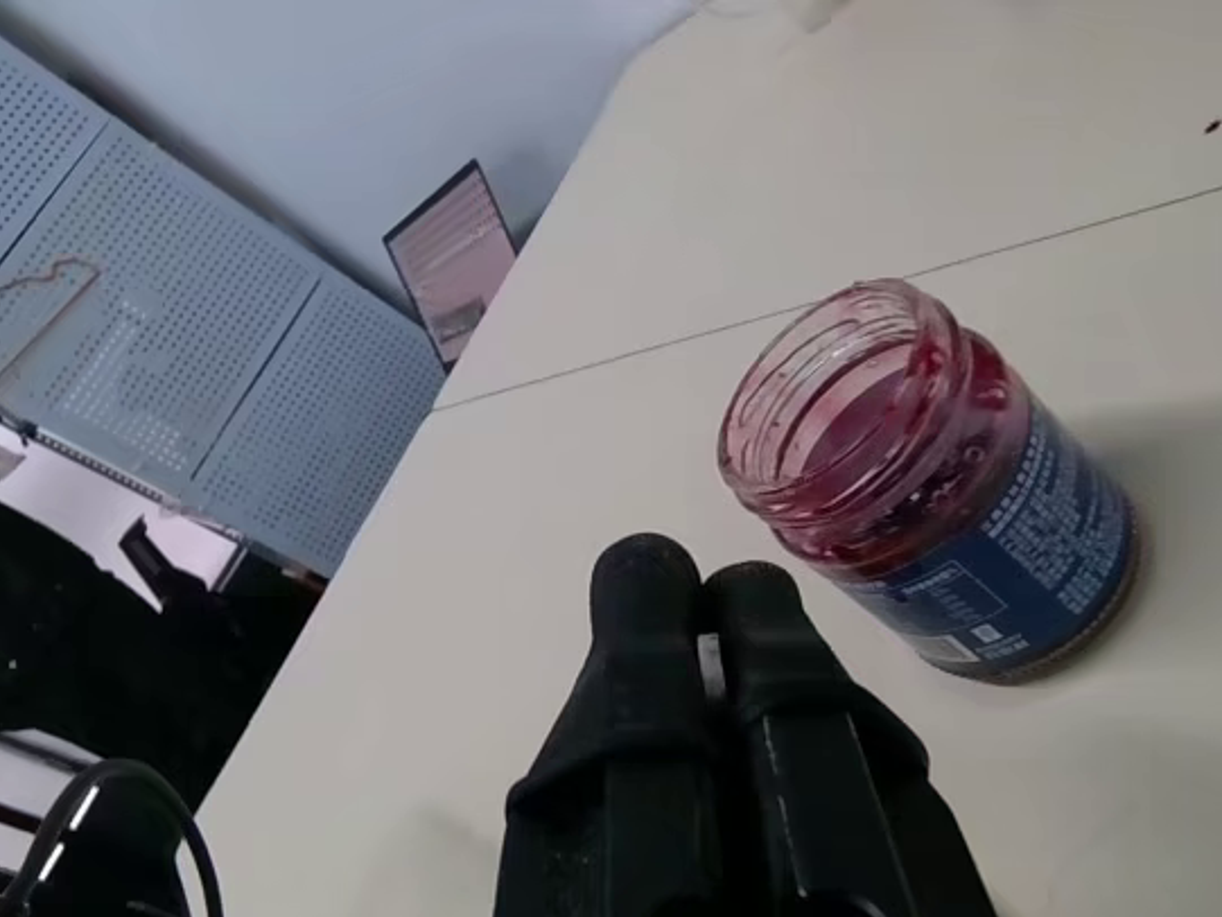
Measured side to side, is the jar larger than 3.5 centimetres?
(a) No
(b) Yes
(b) Yes
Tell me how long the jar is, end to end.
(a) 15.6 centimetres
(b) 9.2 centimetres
(b) 9.2 centimetres
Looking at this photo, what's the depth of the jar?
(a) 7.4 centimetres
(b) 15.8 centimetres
(b) 15.8 centimetres
